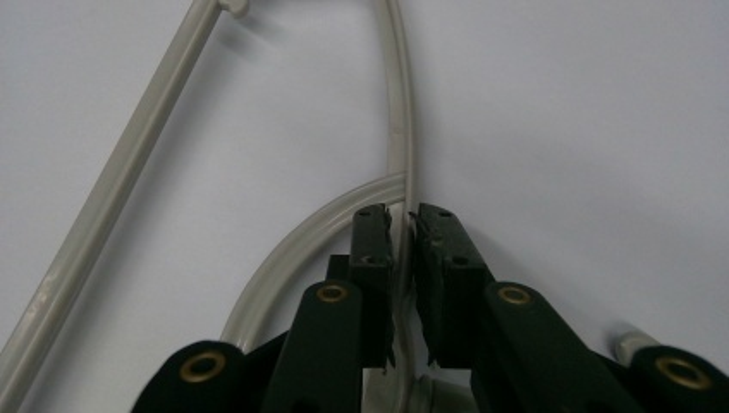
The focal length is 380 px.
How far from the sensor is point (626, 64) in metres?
0.147

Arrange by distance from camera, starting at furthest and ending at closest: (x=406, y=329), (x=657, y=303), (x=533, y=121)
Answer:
(x=533, y=121) > (x=657, y=303) > (x=406, y=329)

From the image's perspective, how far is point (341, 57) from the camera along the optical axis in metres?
0.155

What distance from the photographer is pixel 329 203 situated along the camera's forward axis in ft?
0.361

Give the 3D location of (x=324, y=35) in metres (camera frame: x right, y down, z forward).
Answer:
(-0.017, -0.073, 0.159)

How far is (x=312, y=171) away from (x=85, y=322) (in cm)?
8.0

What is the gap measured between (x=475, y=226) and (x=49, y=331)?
4.87 inches

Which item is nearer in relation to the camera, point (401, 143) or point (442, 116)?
point (401, 143)

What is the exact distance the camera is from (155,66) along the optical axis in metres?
0.155

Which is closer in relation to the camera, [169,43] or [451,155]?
[451,155]

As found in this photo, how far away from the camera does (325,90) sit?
150 mm

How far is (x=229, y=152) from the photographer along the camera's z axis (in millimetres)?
143

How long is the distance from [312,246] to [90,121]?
0.114 meters

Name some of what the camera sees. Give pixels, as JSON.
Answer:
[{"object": "hanger", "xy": [396, 129]}]

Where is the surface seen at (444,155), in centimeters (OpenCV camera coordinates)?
(2.9, -1.8, 13.4)

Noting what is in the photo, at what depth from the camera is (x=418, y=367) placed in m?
0.091

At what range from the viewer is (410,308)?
0.306ft

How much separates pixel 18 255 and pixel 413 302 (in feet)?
0.445
